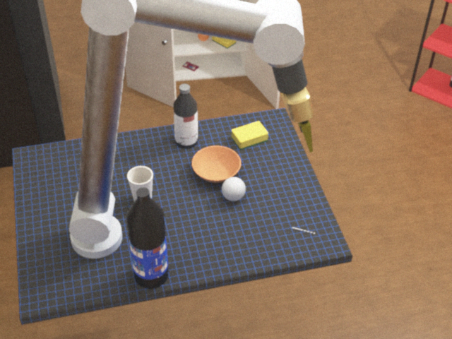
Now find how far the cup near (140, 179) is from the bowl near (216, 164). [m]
A straight line from the bowl near (216, 164) to the cup near (140, 179) would be 0.25 m long.
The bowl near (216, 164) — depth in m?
Along the camera's viewing axis, the bowl near (216, 164) is 2.11 m out.
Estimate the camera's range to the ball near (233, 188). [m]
The ball near (233, 188) appears at a camera distance of 1.97 m.
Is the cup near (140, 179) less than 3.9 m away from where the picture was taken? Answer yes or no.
yes
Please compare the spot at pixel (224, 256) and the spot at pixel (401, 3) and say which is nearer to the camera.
Comparing the spot at pixel (224, 256) with the spot at pixel (401, 3), the nearer to the camera is the spot at pixel (224, 256).
